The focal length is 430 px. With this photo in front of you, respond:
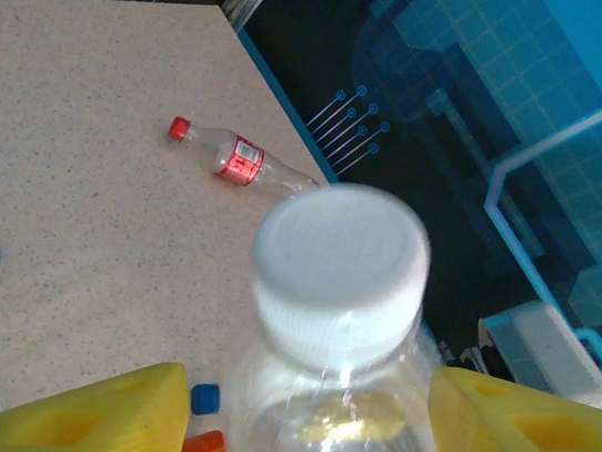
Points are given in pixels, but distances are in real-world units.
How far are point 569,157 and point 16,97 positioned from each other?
0.696 metres

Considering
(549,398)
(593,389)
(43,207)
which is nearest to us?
(549,398)

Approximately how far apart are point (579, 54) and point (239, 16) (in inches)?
22.24

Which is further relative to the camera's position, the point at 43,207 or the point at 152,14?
the point at 152,14

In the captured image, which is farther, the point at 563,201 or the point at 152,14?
the point at 152,14

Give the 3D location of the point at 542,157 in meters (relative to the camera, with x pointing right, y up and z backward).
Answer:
(0.339, 0.096, -0.599)

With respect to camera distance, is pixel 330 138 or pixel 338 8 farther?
pixel 330 138

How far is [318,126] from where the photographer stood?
80.7cm

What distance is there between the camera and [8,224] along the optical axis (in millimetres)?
425

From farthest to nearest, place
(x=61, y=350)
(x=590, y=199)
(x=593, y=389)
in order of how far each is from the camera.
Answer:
1. (x=590, y=199)
2. (x=61, y=350)
3. (x=593, y=389)

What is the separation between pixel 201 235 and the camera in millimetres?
562

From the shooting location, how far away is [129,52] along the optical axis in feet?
2.021

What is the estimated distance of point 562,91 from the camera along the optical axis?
558 millimetres

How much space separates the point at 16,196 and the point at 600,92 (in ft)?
2.267

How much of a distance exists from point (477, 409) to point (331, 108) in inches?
29.49

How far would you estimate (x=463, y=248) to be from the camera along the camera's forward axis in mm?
712

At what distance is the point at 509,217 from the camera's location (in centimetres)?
65.2

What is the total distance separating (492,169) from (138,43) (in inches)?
22.02

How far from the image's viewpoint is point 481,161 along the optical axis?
2.135 ft

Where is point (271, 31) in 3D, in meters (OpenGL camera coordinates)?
(-0.056, 0.362, -0.800)

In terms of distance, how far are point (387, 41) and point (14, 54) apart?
511 mm

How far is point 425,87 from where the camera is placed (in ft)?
2.177

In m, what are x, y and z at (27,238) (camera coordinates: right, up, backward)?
(-0.277, -0.012, -0.430)
